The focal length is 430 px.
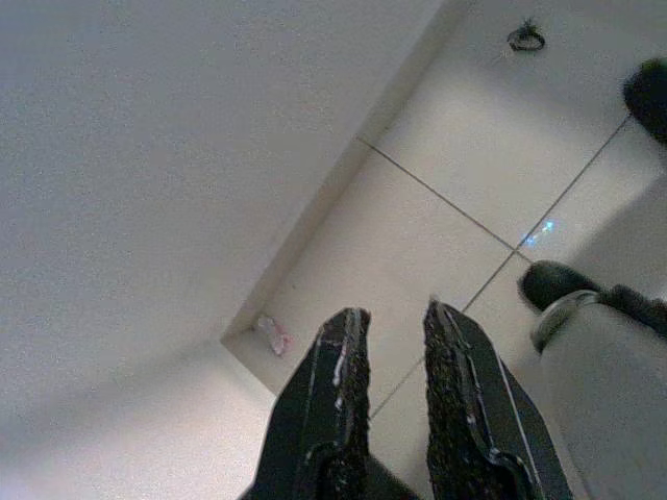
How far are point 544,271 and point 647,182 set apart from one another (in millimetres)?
186

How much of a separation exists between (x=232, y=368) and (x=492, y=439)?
715 mm

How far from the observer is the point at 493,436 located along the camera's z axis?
0.07m

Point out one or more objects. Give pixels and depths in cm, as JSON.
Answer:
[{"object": "small pink scrap", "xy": [275, 333], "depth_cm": 81.5}]

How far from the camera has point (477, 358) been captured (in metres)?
0.08

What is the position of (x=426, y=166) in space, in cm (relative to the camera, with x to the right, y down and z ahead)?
(14.3, -13.3, 68.0)

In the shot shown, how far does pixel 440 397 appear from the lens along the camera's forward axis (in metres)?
0.09

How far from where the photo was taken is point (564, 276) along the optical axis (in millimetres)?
606

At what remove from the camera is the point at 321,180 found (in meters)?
0.70

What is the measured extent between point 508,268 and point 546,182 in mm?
140

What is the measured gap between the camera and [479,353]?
0.08m

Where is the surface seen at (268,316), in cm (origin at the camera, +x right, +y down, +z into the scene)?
(-13.3, 13.0, 82.6)

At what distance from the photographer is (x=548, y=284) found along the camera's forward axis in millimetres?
602

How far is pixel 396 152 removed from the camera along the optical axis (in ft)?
2.31

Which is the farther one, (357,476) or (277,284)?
(277,284)

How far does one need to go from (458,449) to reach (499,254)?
0.63 meters

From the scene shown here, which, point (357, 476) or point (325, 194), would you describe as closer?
point (357, 476)

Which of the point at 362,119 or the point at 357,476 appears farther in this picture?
the point at 362,119
